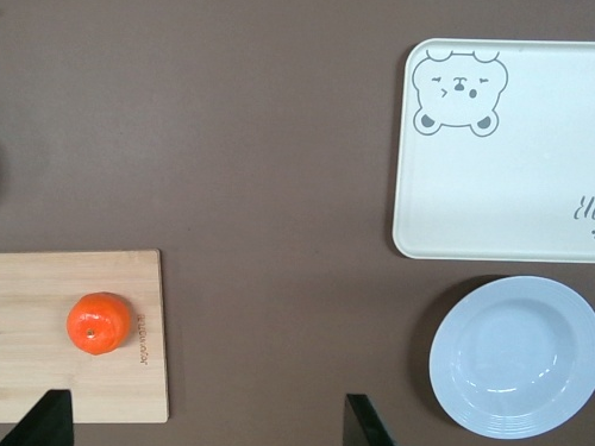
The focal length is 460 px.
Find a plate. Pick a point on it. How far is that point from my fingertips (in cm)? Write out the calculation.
Where the fingertips would meet: pixel (209, 419), depth ≈ 16.4 cm
Plate: pixel (515, 356), depth ≈ 60.7 cm
Ahead = object depth − fingertip depth = 60.7 − 16.4 = 44.3 cm
Right of the fingertips ≈ 37.9 cm
Down from the fingertips ≈ 8.5 cm
Distance = √(ahead² + right² + down²) = √(44.3² + 37.9² + 8.5²) = 58.9 cm
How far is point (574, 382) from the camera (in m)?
0.597
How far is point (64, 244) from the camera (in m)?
0.602
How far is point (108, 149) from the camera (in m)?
0.581
